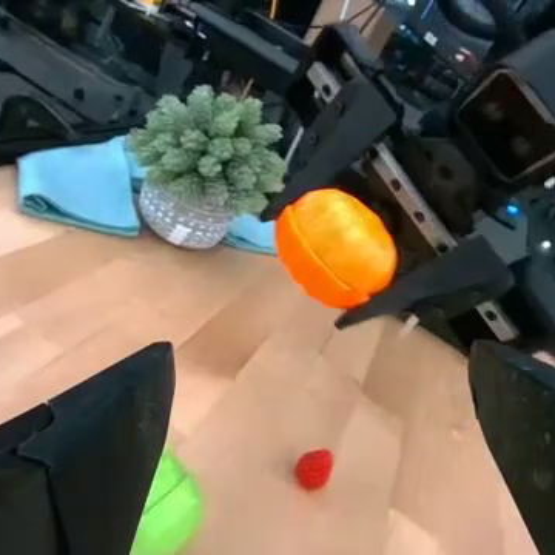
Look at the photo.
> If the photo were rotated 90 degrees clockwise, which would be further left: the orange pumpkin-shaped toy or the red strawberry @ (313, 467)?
the red strawberry
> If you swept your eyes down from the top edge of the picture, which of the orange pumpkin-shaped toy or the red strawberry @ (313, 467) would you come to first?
the orange pumpkin-shaped toy
